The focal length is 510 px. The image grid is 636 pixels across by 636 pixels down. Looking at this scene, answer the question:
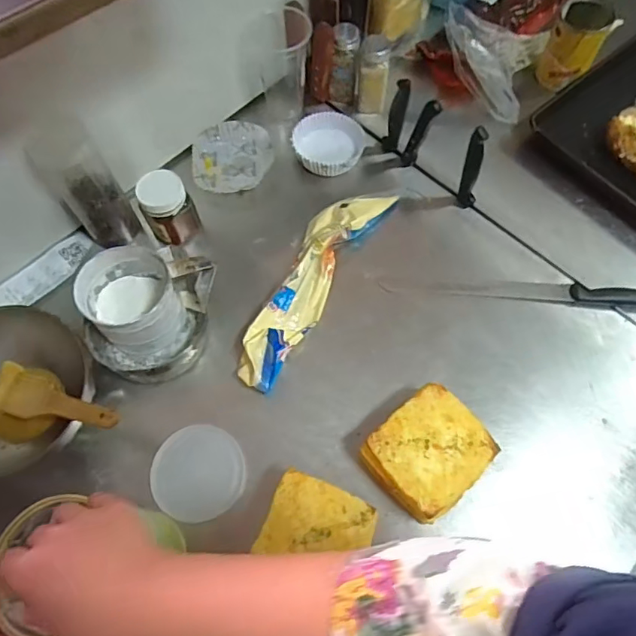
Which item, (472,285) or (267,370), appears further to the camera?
(472,285)

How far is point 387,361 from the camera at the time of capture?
67.1 cm

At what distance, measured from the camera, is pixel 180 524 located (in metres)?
0.611

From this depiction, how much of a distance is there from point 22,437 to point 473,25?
84.9cm

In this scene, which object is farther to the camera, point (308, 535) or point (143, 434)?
point (143, 434)

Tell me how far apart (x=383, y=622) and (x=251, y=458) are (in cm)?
38.5

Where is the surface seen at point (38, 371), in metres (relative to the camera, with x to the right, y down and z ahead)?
(-0.359, 0.068, 0.660)

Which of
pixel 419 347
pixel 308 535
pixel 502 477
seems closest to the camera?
pixel 308 535

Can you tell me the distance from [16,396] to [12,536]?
9.98 inches

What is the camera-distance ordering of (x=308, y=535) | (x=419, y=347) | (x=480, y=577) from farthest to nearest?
(x=419, y=347), (x=308, y=535), (x=480, y=577)

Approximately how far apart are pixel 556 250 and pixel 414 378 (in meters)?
0.292

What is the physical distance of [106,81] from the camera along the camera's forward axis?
2.268ft

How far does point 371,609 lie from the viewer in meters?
0.265

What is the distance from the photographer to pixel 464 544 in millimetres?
276

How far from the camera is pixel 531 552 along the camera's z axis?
0.585m

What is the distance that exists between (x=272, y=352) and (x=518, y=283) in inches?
13.89

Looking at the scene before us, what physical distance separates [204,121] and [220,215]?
0.488 ft

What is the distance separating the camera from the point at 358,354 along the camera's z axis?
67.2cm

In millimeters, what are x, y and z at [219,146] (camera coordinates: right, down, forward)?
(-152, -265, 797)

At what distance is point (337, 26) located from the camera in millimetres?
783

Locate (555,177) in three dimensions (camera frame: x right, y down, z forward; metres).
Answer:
(0.362, -0.215, 0.782)

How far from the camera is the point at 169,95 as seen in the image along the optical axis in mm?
746
